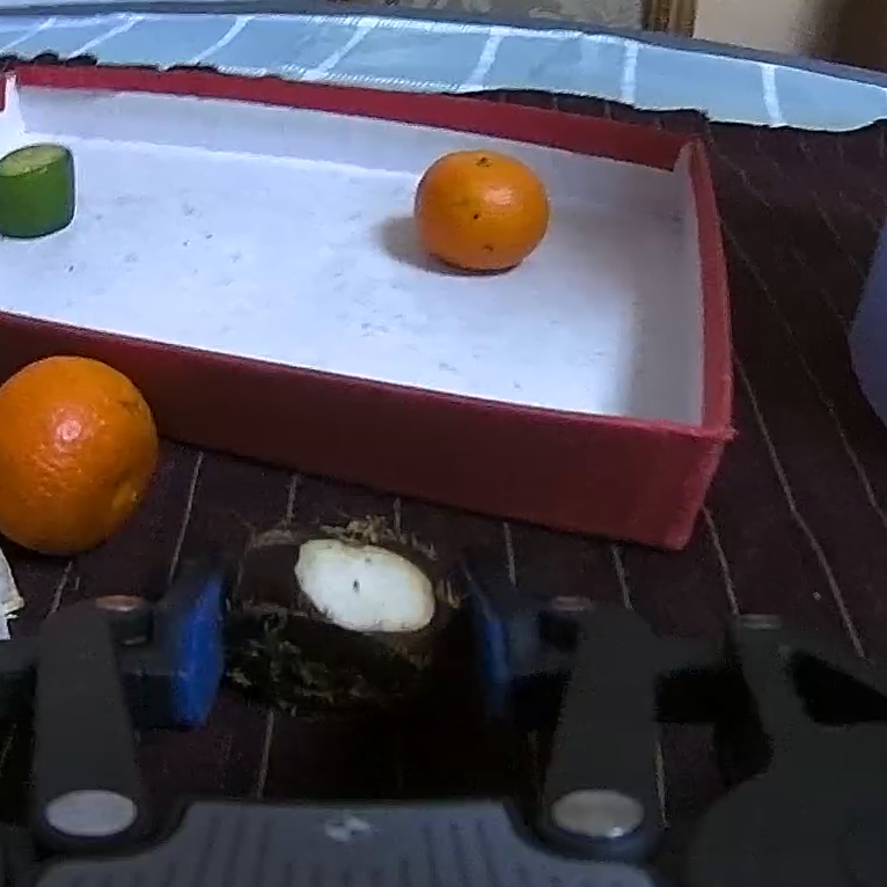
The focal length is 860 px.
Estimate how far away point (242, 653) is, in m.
0.117
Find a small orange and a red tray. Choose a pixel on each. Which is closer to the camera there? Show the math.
Small orange: at (481, 210), depth ≈ 25.9 cm
Red tray: at (258, 416), depth ≈ 19.0 cm
Compare the depths: 19.0 < 25.9
Answer: red tray
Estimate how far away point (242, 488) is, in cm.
19.9
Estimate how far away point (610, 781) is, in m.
0.061
